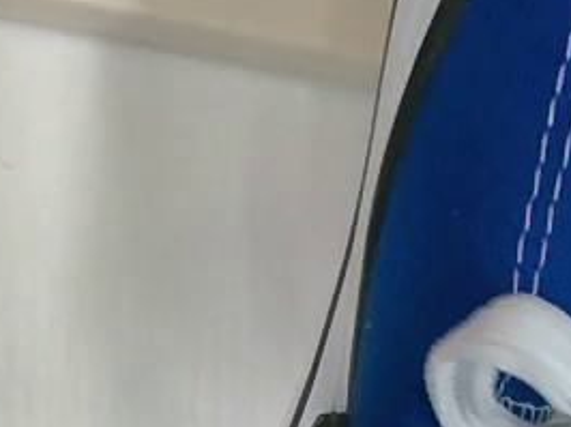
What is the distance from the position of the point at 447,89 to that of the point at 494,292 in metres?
0.028

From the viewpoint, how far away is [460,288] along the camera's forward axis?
0.111 meters

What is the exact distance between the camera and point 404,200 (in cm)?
10.8

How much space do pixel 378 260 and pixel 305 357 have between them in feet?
0.461

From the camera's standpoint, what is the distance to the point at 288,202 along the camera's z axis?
25.0cm

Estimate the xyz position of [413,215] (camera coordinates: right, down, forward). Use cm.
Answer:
(1.6, 0.0, 10.8)

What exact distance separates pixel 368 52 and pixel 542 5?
0.518 ft

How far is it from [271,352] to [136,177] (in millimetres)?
64

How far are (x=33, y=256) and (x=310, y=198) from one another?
8.0cm

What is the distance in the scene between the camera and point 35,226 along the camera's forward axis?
9.59 inches

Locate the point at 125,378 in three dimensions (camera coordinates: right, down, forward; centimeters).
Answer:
(-4.6, 4.7, 24.1)

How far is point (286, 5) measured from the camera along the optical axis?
0.257 meters

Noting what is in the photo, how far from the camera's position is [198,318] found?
244mm

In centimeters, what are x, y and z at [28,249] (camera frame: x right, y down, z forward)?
(-7.2, 1.1, 24.3)

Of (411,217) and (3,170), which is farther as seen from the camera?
(3,170)

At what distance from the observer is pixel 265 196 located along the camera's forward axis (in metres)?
0.250

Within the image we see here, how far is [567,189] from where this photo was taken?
10.8 cm

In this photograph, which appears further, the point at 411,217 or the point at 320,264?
the point at 320,264

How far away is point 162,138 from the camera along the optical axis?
0.249m

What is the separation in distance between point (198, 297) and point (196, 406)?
3.2 cm
